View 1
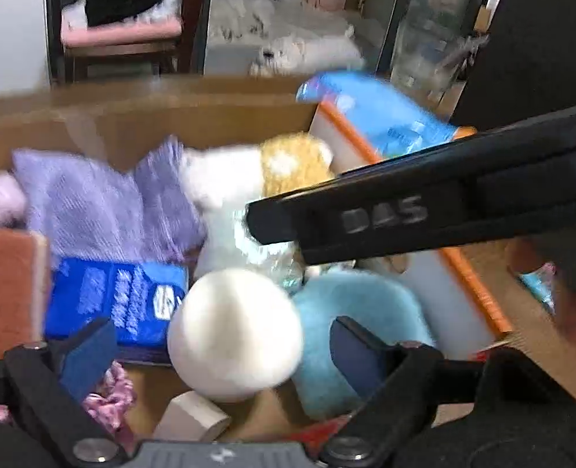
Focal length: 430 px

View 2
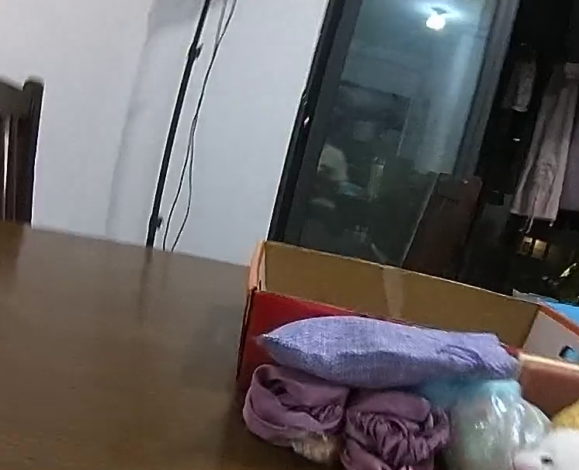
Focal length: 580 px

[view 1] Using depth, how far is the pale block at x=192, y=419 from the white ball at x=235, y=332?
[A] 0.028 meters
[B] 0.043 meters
B
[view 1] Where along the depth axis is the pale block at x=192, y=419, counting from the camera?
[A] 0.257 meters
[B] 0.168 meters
B
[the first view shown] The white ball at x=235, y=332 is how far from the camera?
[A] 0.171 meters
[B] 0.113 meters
A
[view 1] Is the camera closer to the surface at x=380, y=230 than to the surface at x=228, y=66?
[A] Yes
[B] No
A
